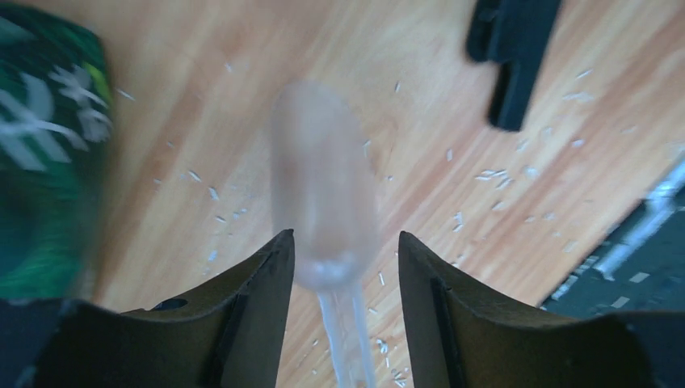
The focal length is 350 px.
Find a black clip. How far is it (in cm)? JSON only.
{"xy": [512, 23], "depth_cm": 17.5}
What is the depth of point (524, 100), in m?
0.193
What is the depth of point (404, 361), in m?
0.261
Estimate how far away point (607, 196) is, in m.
0.223
